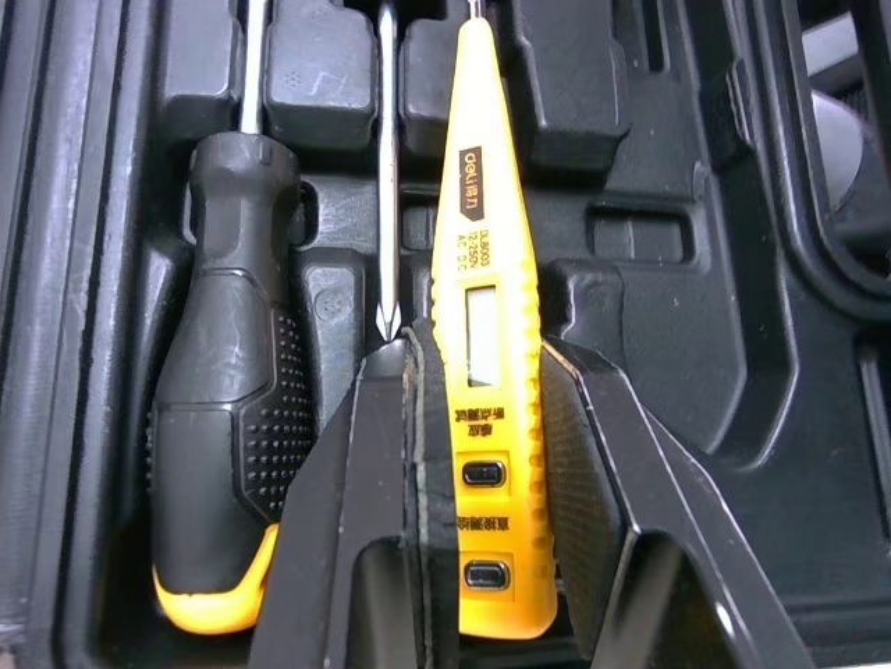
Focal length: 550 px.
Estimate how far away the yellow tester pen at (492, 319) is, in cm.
9.6
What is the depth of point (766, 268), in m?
0.13
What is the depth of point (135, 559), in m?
0.09
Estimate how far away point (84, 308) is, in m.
0.09
